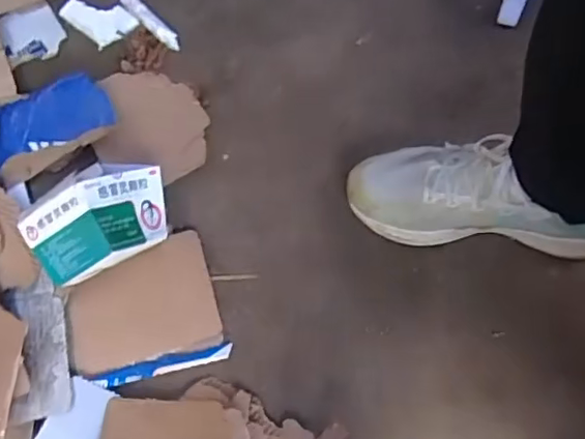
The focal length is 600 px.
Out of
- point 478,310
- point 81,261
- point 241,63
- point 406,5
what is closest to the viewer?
point 81,261

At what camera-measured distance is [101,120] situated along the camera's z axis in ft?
2.24

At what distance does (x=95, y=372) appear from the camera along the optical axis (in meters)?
0.60

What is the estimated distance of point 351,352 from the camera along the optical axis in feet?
2.03

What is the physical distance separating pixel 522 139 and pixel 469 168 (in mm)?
72

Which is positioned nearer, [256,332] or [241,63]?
[256,332]

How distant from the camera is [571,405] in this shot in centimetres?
61.4

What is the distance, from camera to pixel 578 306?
64.4 centimetres

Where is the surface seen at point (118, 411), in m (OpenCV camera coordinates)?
(-0.168, 0.186, 0.577)

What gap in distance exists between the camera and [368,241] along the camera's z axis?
0.66 m

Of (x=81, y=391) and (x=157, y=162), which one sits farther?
(x=157, y=162)

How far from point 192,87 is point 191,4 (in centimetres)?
13.0

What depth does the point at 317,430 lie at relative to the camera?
59.0 cm

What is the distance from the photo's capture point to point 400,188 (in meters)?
0.62

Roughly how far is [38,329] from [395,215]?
38.3cm

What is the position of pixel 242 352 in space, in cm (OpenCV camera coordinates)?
(-5.1, 13.6, 61.2)

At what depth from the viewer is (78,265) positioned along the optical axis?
1.900 feet

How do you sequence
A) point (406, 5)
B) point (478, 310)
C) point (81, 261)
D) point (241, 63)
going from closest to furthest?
point (81, 261)
point (478, 310)
point (241, 63)
point (406, 5)

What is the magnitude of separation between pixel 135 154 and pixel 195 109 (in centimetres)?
9.7

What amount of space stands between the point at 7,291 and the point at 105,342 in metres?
0.11

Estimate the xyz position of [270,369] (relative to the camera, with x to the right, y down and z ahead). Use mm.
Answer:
(-22, 152, 610)

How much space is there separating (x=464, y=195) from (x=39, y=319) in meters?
0.45

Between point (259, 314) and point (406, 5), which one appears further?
point (406, 5)
